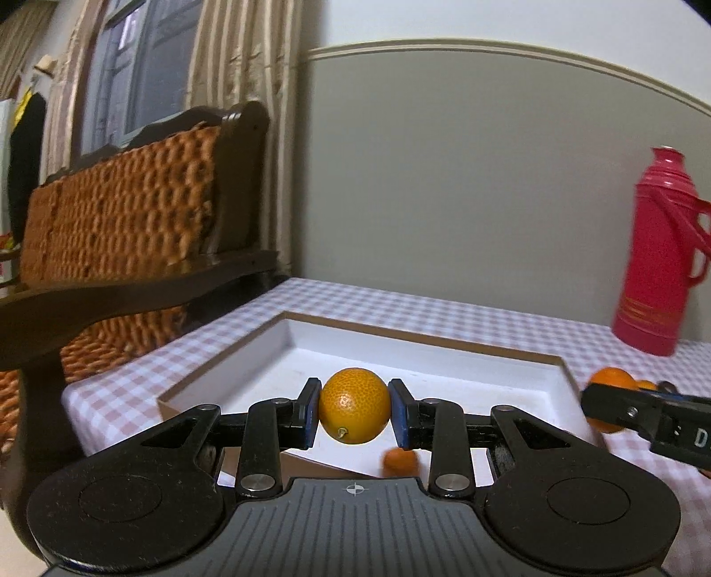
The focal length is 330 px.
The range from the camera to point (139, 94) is 97.3 centimetres.
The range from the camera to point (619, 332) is 45.9 centimetres.
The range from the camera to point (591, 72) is 41.3 centimetres.
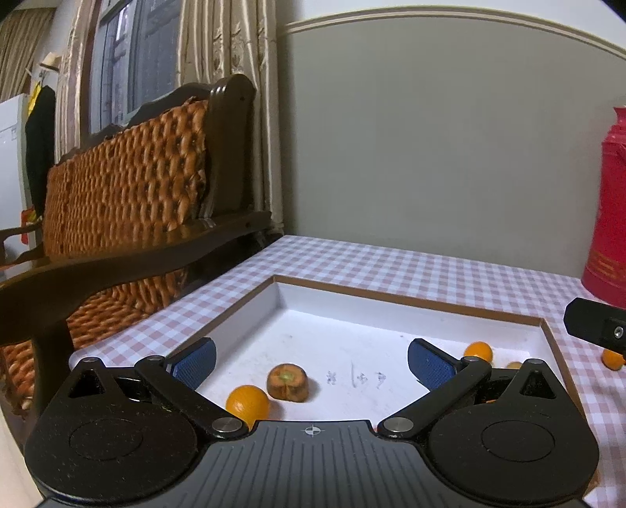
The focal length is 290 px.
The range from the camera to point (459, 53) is 41.4 centimetres.
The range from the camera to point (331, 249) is 58.9 centimetres.
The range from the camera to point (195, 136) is 54.9 centimetres.
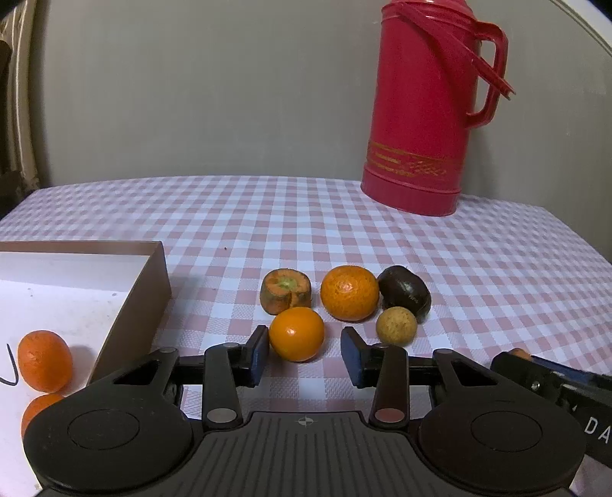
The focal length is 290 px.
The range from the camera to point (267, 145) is 44.1 centimetres.
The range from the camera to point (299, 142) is 44.0 centimetres.
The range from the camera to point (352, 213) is 33.5 centimetres.
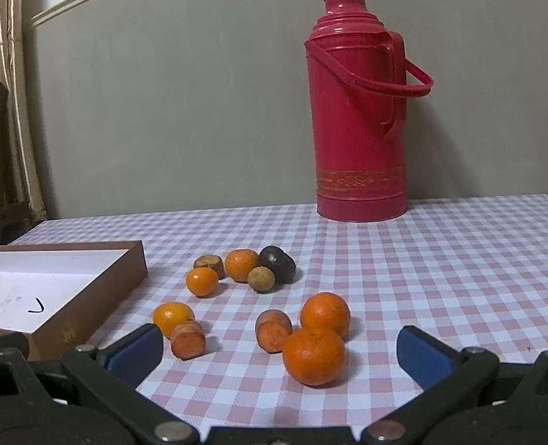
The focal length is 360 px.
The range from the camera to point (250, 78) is 64.8 centimetres.
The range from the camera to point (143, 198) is 76.1 centimetres.
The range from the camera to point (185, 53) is 65.6 centimetres.
